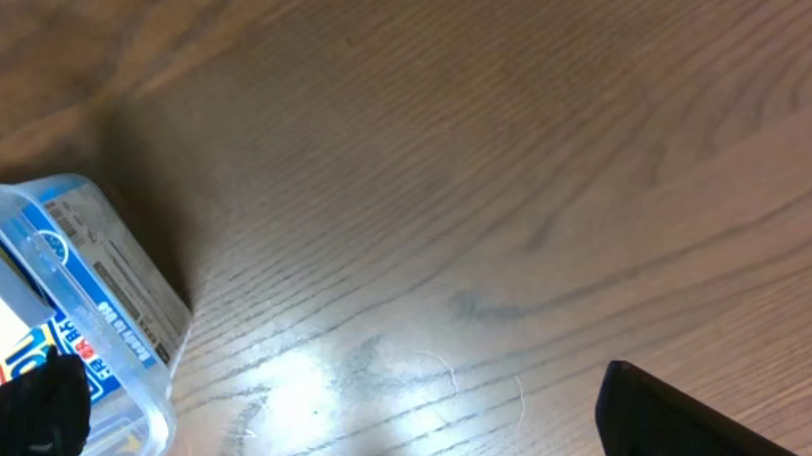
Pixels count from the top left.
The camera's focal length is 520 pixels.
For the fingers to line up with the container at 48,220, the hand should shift 11.6 centimeters to the left.
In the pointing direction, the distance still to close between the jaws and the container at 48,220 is 11.0 centimeters.
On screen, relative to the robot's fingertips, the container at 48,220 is higher.
